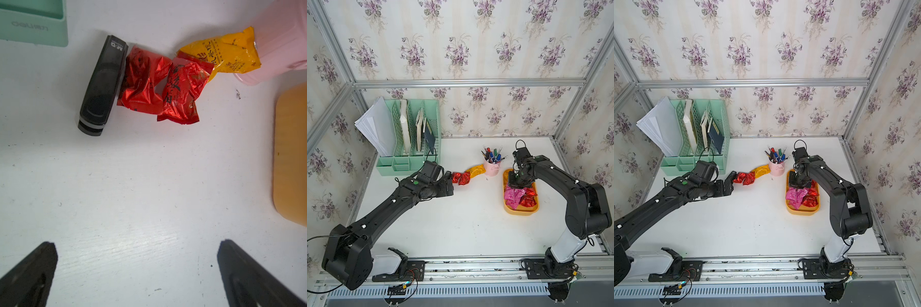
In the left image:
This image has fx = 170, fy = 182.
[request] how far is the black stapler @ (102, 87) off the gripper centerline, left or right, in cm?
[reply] Around 3.8 cm to the left.
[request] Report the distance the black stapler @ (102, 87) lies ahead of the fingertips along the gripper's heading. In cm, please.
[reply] The black stapler @ (102, 87) is 12.4 cm ahead.
